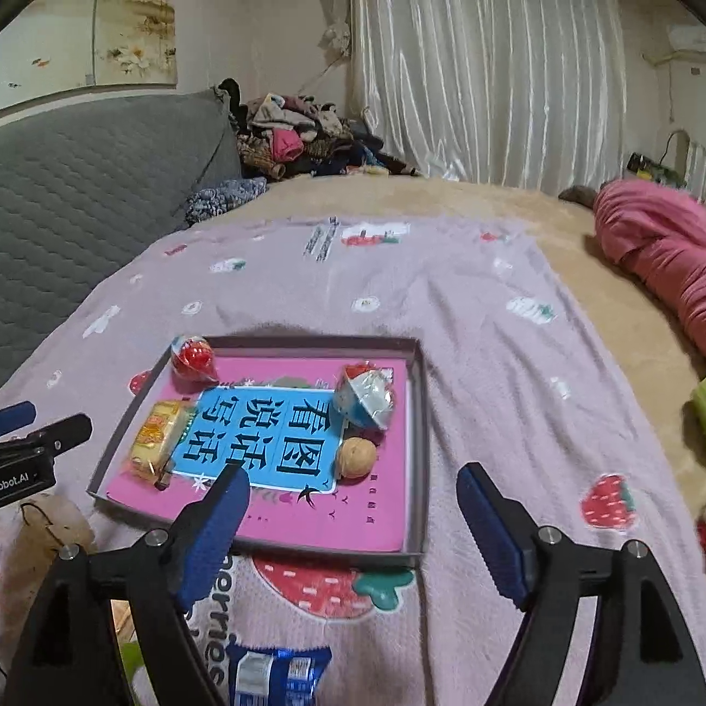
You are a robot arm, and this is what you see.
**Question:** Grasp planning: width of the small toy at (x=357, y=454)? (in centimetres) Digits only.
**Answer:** 3.2

